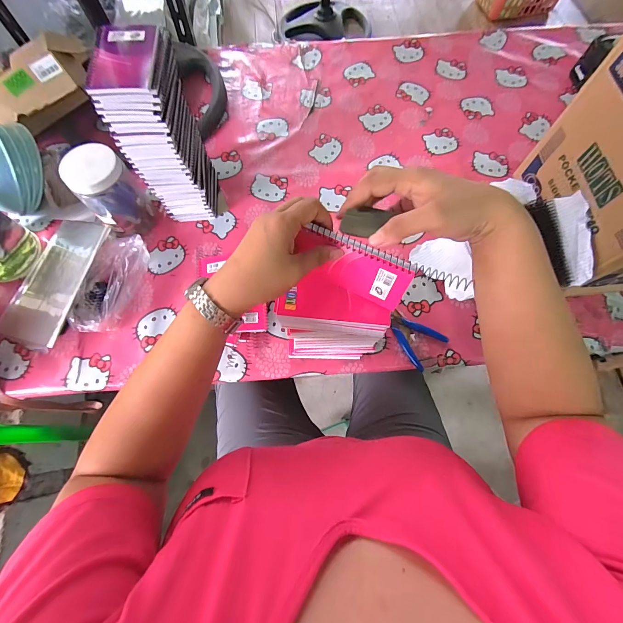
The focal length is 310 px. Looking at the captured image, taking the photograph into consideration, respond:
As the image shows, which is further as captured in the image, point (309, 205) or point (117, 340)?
point (117, 340)

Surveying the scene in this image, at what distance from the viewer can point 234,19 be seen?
127.8 cm

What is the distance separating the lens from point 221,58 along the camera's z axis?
2.790 feet

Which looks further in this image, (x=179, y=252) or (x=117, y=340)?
(x=179, y=252)

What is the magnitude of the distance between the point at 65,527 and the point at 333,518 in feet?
0.640

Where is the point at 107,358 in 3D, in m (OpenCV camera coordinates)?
(-0.379, 0.087, 0.579)

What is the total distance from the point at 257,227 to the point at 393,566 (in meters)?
0.269

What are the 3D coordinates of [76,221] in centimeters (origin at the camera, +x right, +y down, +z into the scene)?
(-51.2, -19.7, 68.0)

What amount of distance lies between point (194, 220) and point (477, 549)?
70.7 centimetres

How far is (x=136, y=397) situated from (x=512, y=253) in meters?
0.360

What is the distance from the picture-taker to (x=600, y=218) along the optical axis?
1.650ft

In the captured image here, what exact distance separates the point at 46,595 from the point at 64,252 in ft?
2.161

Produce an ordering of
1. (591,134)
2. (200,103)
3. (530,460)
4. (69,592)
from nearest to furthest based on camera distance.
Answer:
1. (69,592)
2. (530,460)
3. (591,134)
4. (200,103)

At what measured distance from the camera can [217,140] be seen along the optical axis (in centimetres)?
75.6

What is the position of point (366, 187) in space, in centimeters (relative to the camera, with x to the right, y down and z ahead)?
(5.3, -11.9, 29.9)

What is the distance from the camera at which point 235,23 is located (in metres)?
1.275

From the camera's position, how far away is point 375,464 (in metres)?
0.280

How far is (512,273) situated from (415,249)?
0.383m

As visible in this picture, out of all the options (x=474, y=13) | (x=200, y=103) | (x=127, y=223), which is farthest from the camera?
(x=474, y=13)

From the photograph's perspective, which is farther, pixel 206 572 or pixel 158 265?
pixel 158 265

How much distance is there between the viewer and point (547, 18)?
55.43 inches

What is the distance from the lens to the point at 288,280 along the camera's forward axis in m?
0.284

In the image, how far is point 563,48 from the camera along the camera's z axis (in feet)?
2.669
